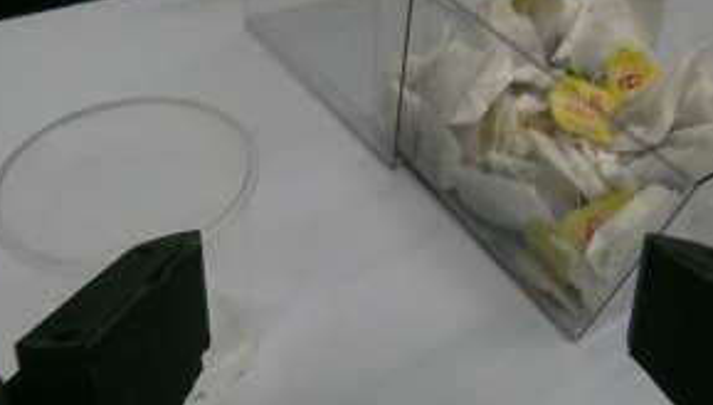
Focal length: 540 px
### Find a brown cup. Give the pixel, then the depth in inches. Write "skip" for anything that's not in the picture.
skip

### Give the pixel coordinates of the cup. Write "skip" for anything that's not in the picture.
(122, 198)

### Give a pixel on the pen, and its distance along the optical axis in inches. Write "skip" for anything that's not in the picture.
skip

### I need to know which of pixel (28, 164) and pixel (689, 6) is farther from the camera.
pixel (689, 6)

